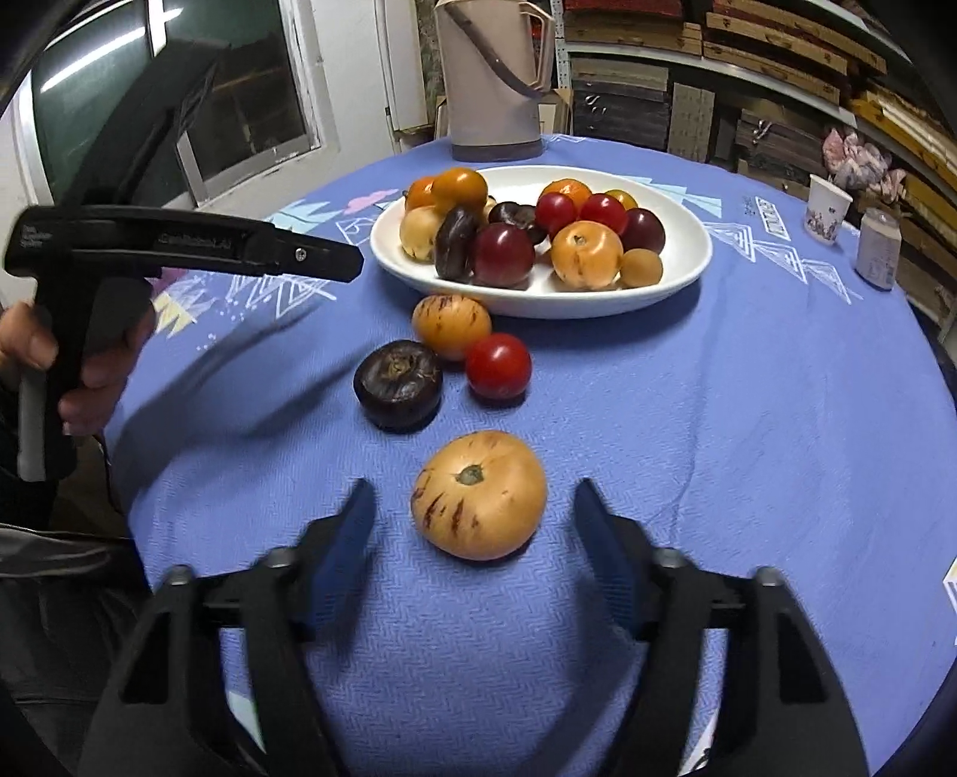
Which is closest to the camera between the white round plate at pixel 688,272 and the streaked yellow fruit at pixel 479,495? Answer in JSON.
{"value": "streaked yellow fruit"}
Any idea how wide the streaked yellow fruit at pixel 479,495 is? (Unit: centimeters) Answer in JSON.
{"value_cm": 4.5}
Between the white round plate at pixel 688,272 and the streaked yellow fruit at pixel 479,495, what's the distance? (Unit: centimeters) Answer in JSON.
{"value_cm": 18.4}
